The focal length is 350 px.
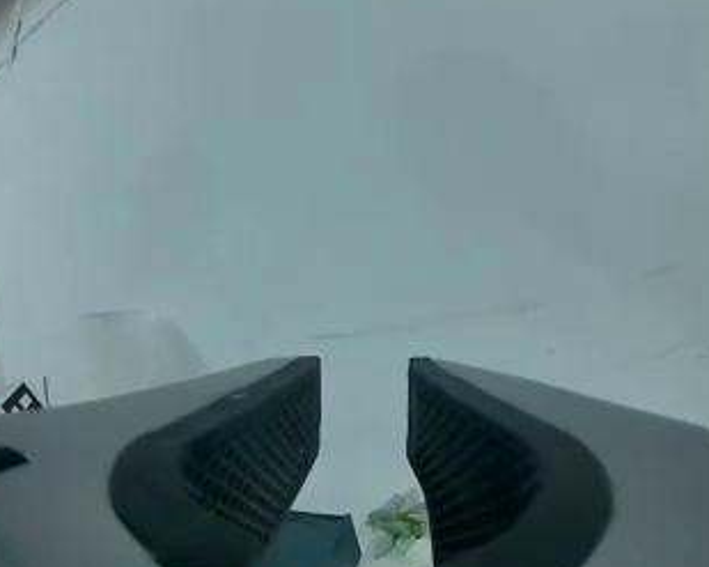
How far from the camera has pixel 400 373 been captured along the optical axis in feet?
1.58

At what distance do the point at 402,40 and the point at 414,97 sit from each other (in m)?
0.10

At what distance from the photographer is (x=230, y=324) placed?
575 millimetres

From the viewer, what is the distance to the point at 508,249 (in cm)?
42.6

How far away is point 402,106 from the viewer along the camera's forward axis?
45.1cm

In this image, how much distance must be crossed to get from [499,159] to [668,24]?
360 mm

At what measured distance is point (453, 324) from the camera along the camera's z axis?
1.497ft

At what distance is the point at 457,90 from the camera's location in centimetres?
42.4

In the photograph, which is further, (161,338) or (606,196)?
(161,338)

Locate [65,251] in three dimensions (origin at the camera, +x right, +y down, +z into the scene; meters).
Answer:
(-0.736, -0.040, 0.752)

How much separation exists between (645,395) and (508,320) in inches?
8.71

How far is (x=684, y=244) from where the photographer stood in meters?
0.35

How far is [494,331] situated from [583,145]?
0.897ft

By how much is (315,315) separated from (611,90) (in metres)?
0.53

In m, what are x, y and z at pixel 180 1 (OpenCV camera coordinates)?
(-0.426, -0.629, 0.585)

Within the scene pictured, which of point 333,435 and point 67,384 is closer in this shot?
point 333,435

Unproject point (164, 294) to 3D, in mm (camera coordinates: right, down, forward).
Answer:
(-357, 34, 625)

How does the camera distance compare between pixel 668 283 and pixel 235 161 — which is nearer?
pixel 668 283

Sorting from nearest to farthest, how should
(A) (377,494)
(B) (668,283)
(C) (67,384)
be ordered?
(B) (668,283), (A) (377,494), (C) (67,384)

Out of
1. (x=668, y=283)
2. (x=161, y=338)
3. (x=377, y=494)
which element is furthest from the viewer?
(x=161, y=338)

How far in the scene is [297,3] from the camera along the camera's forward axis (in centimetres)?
49.1

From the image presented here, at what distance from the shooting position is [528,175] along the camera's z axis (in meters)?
0.41

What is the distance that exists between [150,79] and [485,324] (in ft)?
2.69
